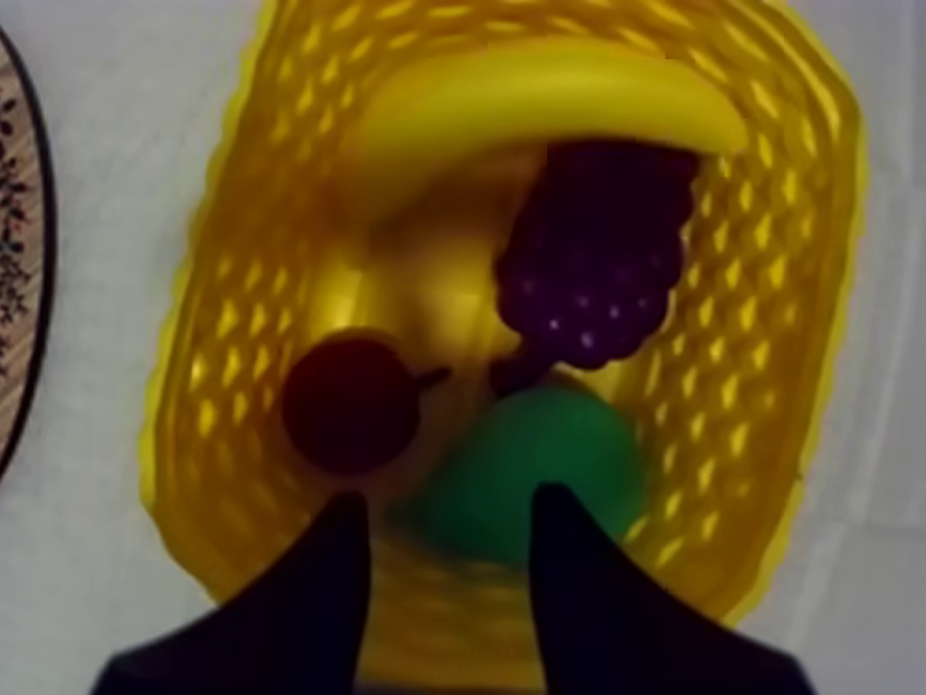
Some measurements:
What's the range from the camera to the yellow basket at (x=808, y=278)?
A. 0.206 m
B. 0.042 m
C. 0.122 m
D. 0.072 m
A
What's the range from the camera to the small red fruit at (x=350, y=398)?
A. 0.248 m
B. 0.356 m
A
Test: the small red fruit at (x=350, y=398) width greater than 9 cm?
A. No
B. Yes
A
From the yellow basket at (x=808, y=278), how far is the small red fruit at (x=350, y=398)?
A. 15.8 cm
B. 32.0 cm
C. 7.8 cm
A
